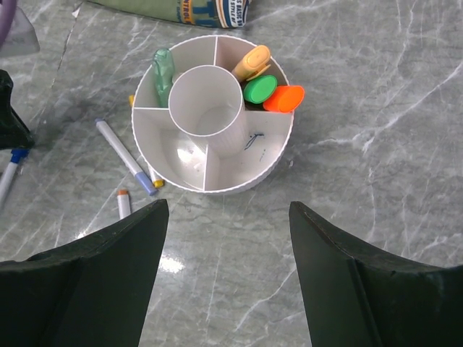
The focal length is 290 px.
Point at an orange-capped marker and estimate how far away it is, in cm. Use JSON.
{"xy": [286, 97], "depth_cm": 22.5}
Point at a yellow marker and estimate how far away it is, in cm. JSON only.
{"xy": [253, 65], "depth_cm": 21.6}
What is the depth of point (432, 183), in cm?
32.0
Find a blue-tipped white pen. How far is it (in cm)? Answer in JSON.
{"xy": [102, 126], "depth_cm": 35.7}
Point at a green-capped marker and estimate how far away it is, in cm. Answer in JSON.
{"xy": [259, 90], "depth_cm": 22.5}
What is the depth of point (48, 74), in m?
0.388
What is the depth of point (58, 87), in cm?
38.4
